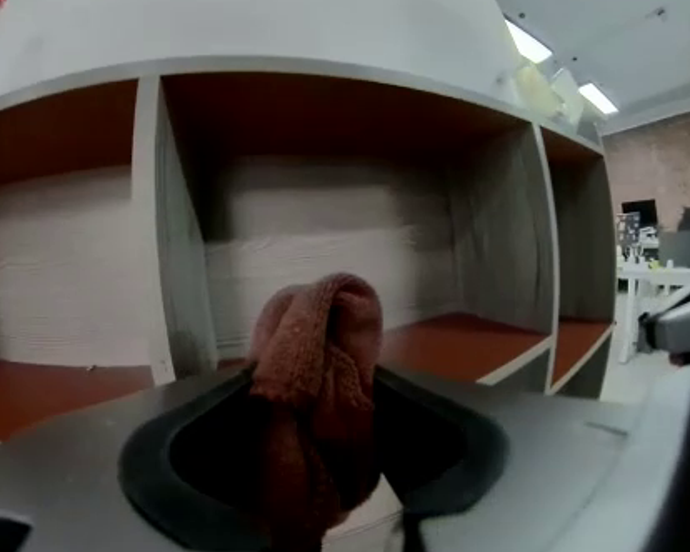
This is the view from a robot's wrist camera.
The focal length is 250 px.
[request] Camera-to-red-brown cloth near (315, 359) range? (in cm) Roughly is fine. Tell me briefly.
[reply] About 7 cm.
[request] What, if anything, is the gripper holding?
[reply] A reddish-brown cloth
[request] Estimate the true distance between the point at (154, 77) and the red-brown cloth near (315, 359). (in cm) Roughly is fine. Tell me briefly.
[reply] Approximately 15 cm.
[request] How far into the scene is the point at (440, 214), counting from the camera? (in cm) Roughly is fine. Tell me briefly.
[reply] About 32 cm.
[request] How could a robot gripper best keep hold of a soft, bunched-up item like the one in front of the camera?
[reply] Pinch a thick fold firmly so the loose fabric doesn't slip out.
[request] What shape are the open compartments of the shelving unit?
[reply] Rectangular, box-like
